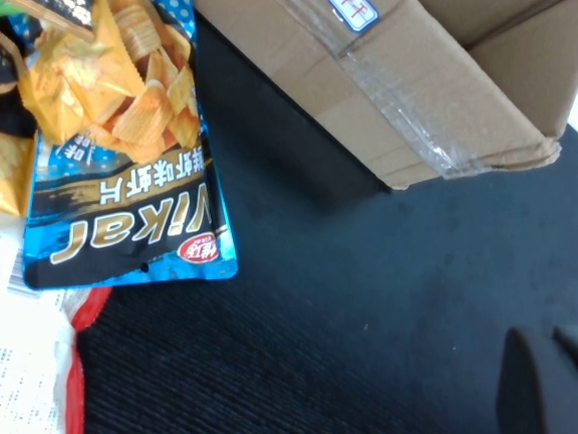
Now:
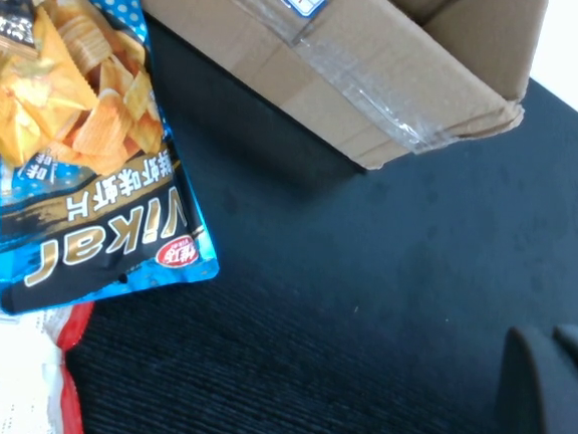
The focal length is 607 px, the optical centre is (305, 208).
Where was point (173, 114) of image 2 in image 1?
[210, 112]
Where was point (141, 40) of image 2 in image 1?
[189, 37]
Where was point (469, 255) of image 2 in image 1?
[483, 287]
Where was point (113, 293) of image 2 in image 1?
[134, 281]
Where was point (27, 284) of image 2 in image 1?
[52, 262]
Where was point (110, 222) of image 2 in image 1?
[141, 210]
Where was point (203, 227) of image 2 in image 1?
[226, 226]
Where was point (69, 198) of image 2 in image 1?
[103, 182]
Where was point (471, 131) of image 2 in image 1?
[504, 162]
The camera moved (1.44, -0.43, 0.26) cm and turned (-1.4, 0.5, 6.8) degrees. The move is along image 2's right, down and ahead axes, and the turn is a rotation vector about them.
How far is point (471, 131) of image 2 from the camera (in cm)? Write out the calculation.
Same point in image 1: (504, 162)
Lens distortion: small
Without the rotation = (504, 162) rotated by (1.4, -0.5, -6.8) degrees = (491, 124)
Parallax in x = 491 - 471 = 20 px
Pixels from centre = 491 - 305 = 186 px
Depth = (focal length * move right - pixels from centre * move ahead) / parallax = (607 * 1.44 - 186 * 0.26) / 20 = (874.08 - 48.36) / 20 = 825.72 / 20 = 41.3 cm
